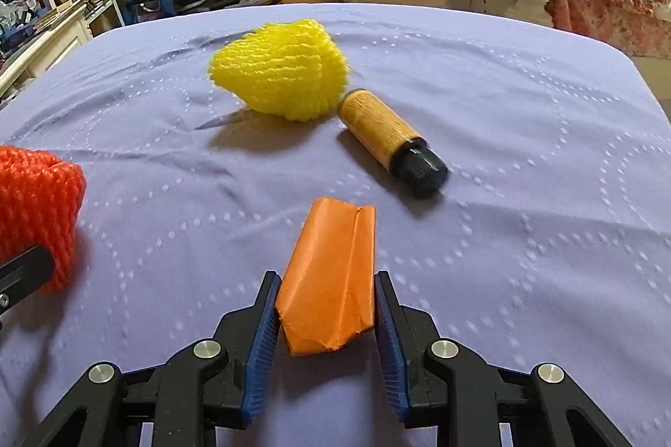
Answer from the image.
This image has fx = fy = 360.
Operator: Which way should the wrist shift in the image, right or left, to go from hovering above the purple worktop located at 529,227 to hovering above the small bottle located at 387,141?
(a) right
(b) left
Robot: b
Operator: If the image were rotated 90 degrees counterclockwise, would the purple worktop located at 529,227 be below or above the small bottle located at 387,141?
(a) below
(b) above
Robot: b
